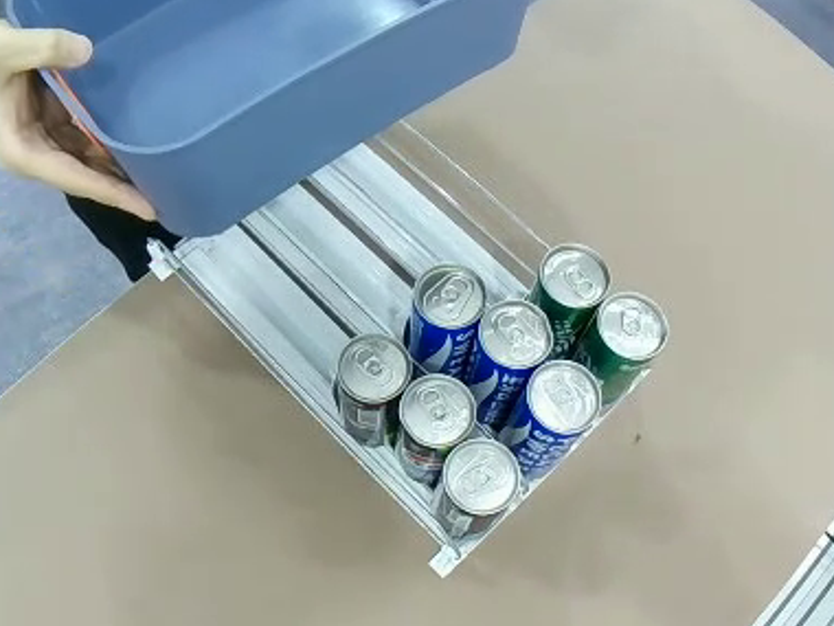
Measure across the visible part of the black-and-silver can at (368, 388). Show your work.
Physical size ≈ 4.3 cm
Edge pixels: (337, 379), (399, 397)
Size in the image = √((399 - 337)² + (397 - 379)²) = 65 px
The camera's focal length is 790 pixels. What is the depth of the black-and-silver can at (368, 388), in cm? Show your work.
Depth = focal length · physical size / size in the image = 790 · 4.3 / 65 = 52.3 cm
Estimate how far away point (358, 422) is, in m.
0.586
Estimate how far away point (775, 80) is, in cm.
79.0
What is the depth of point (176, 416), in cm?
65.2
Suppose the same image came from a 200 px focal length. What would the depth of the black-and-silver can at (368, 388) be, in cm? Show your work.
Depth = focal length · physical size / size in the image = 200 · 4.3 / 65 = 13.2 cm
